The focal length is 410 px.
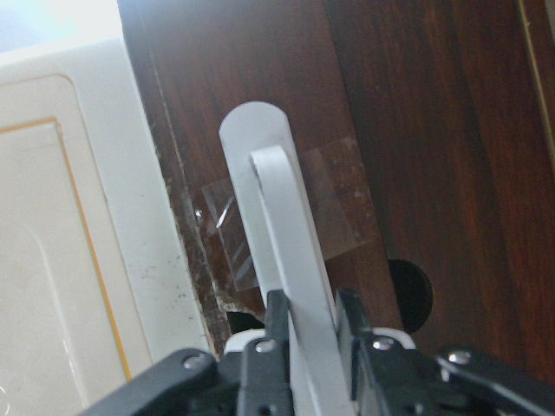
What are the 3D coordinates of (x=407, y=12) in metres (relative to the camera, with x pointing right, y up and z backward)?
(0.059, 0.094, -0.196)

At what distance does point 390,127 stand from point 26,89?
0.169 m

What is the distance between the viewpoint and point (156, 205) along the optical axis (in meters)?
0.190

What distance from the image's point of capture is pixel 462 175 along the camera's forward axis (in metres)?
0.202

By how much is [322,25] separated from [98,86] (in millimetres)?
108

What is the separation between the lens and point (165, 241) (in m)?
0.191

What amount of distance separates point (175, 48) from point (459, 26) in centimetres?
13.8

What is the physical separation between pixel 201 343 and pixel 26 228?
0.096 metres

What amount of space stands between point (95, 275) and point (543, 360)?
22.8 cm

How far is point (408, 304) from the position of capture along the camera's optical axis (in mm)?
201

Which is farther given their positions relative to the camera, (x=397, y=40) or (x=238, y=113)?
(x=397, y=40)

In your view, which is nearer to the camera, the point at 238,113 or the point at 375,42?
the point at 238,113

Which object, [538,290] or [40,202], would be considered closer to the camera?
[40,202]

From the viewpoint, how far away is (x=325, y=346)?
146 mm

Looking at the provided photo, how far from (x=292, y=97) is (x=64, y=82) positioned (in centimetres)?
10.4

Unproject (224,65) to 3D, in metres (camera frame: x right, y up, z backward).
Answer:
(-0.028, 0.065, -0.188)

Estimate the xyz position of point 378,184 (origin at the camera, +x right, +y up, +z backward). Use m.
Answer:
(0.046, 0.011, -0.198)

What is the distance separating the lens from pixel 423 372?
0.339ft

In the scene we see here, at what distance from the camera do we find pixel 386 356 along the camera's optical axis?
0.104 meters

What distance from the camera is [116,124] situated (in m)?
0.187

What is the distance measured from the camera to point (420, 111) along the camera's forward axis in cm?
19.9
